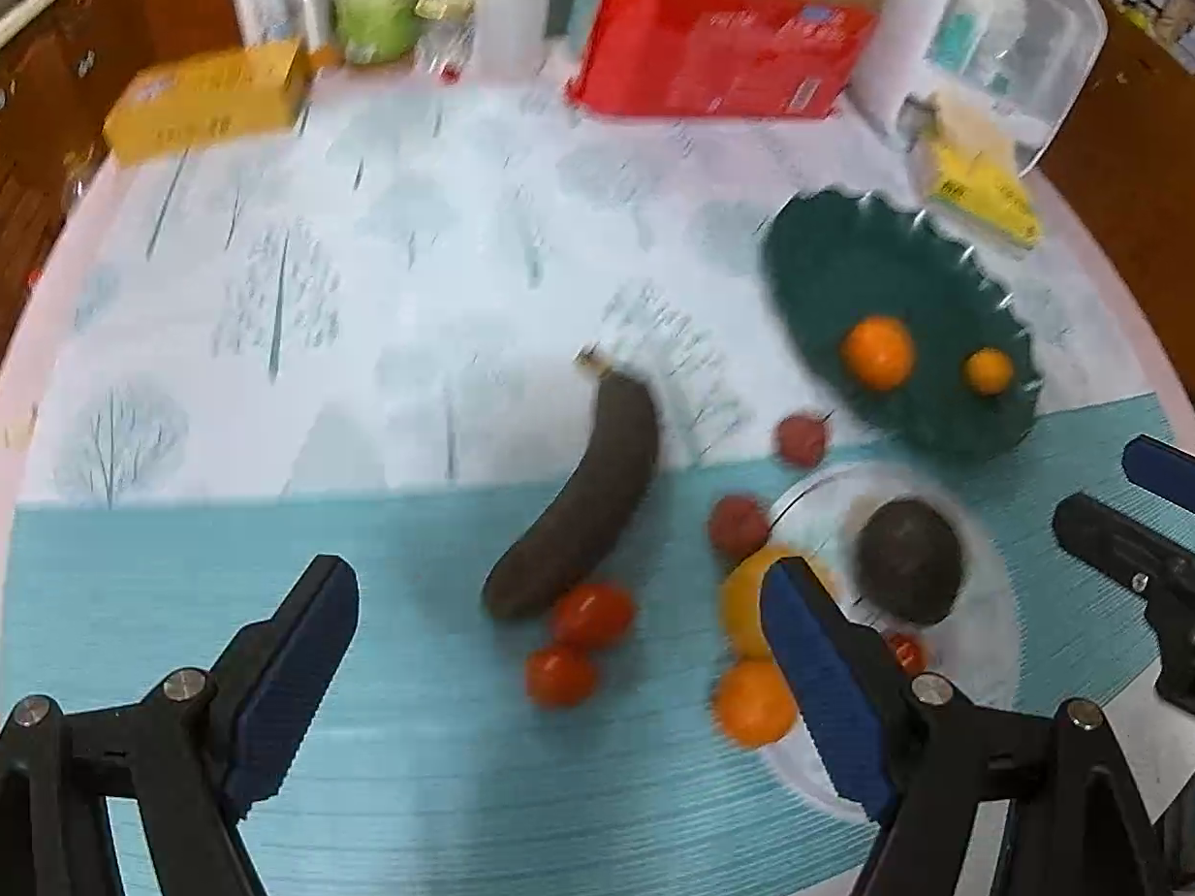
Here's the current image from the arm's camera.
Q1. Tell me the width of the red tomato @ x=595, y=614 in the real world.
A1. 0.035m

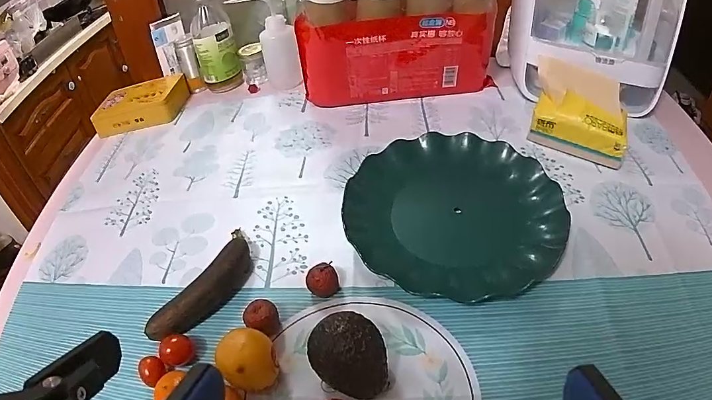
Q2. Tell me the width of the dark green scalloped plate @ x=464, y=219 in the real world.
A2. 0.237m

